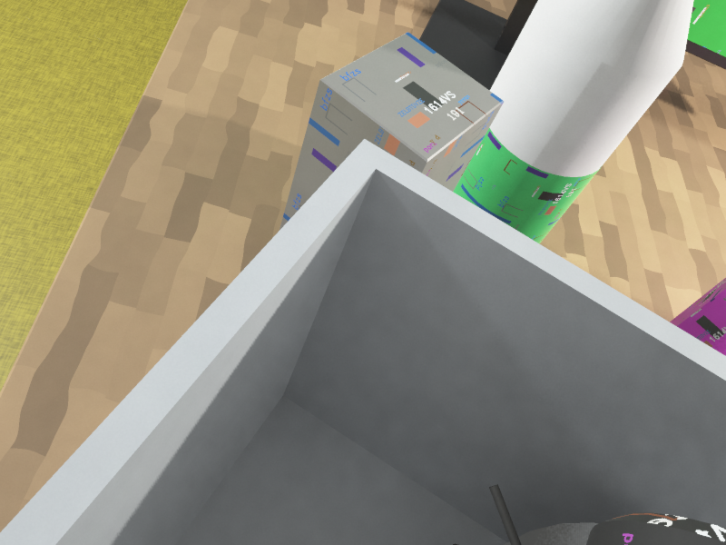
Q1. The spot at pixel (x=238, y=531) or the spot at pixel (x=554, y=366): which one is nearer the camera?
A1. The spot at pixel (x=554, y=366).

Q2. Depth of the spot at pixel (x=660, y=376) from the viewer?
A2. Approx. 255 mm.

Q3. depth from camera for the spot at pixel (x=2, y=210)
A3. Approx. 1192 mm.

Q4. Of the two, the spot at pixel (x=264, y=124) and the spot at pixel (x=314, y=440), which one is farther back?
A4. The spot at pixel (x=264, y=124).

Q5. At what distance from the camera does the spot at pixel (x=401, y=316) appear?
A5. Approx. 309 mm.

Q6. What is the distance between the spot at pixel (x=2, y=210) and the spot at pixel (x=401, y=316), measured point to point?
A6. Approx. 1133 mm.

